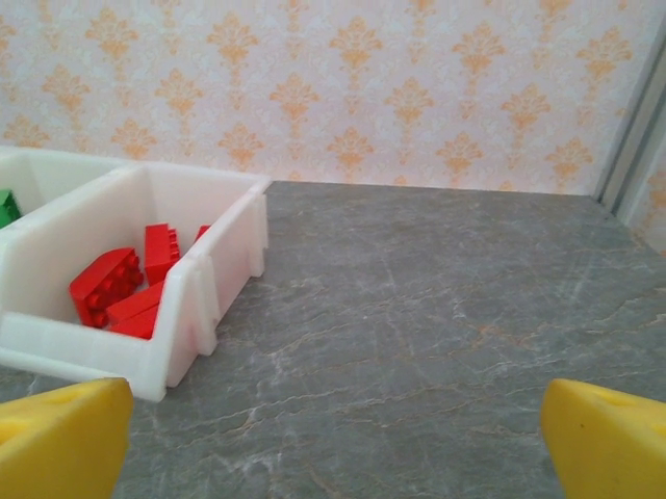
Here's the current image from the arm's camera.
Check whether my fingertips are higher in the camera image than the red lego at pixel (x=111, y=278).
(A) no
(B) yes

(A) no

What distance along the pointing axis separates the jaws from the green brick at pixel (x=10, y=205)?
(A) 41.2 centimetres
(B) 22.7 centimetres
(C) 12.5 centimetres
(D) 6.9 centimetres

(B) 22.7 centimetres

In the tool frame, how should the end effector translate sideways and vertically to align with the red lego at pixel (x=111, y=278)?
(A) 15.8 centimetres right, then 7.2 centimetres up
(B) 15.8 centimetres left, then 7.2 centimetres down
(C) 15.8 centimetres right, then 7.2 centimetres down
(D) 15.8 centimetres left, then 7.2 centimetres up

(B) 15.8 centimetres left, then 7.2 centimetres down

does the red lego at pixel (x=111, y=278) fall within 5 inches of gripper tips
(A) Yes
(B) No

(B) No

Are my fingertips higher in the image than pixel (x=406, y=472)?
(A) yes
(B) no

(A) yes

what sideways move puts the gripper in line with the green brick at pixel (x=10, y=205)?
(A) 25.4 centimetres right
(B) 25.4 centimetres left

(B) 25.4 centimetres left

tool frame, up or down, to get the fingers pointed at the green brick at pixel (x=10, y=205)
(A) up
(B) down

(B) down

